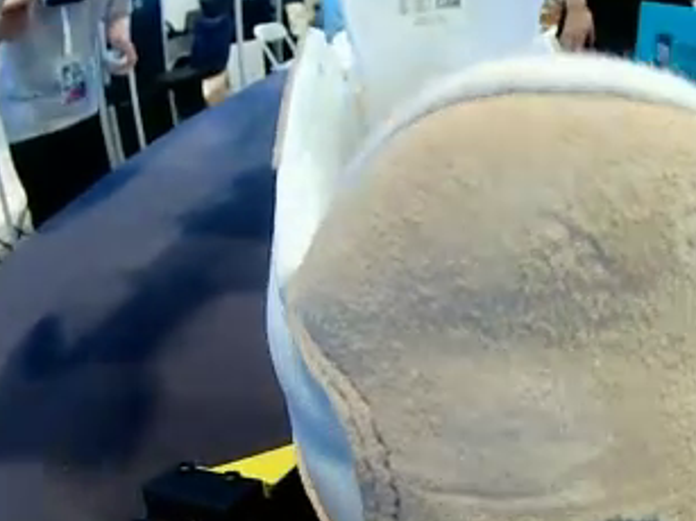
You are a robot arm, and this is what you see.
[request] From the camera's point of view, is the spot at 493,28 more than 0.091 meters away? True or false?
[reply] True
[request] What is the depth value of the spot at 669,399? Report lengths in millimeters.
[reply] 47
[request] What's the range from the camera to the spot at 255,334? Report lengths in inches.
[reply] 8.1
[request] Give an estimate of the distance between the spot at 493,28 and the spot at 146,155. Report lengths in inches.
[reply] 18.3
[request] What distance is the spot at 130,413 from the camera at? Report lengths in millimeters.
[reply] 175
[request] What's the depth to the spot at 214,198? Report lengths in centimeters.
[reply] 35.1
